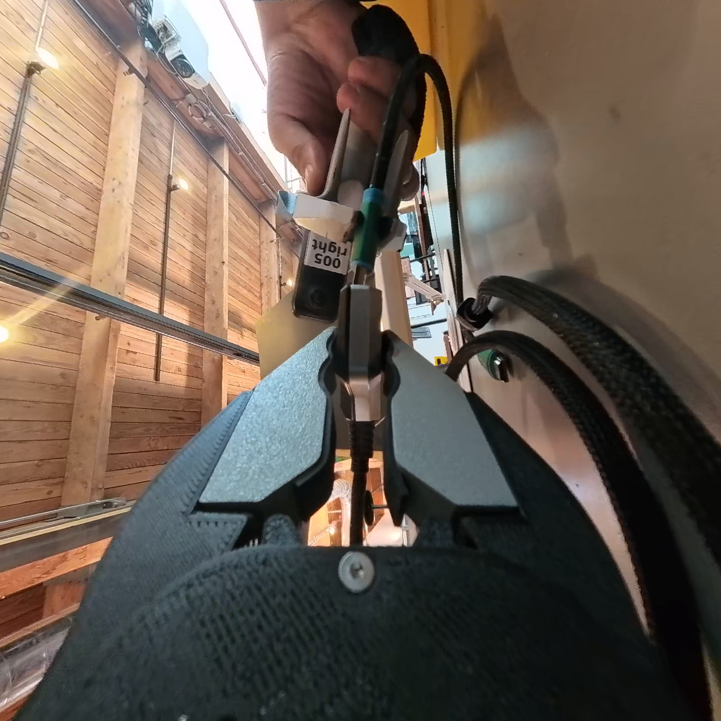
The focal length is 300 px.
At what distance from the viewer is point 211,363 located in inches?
139.56

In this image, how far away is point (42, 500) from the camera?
2024mm

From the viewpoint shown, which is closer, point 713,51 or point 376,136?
point 713,51

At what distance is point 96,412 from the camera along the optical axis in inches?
86.22

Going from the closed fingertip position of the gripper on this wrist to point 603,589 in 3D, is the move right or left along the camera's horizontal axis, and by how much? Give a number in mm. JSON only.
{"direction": "right", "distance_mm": 42}

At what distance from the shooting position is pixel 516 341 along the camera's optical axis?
0.111 m

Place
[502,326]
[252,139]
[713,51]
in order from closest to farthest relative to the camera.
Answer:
[713,51] → [502,326] → [252,139]

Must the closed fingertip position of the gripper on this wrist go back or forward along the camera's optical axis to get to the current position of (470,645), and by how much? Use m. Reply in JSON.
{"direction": "back", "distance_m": 0.110}

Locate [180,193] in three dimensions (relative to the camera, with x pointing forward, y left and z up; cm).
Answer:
(368.2, 219.6, 203.2)

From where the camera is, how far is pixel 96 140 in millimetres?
2759

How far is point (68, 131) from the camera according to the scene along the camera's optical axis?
8.324ft

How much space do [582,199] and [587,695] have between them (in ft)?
0.292

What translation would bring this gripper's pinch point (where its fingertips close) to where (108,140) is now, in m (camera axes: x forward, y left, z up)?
(2.726, 2.399, 2.081)

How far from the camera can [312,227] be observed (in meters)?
0.152

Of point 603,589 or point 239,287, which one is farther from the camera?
point 239,287

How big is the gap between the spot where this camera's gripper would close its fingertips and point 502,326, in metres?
0.081

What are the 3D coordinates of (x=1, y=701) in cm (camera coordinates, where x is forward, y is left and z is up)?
(120.6, 143.1, -136.0)

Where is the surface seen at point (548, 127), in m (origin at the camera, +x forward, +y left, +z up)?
(0.080, -0.050, 0.062)

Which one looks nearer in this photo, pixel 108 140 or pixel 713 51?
pixel 713 51

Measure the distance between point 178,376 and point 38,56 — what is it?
8.975ft

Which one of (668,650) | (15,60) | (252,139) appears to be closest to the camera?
(668,650)

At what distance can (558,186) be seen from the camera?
8.0 centimetres

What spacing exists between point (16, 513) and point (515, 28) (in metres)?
3.033

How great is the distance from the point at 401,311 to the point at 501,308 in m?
0.219

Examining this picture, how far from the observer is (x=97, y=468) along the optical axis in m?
2.110

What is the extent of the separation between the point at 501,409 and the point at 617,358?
162 millimetres

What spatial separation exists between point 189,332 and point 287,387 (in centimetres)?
321.0
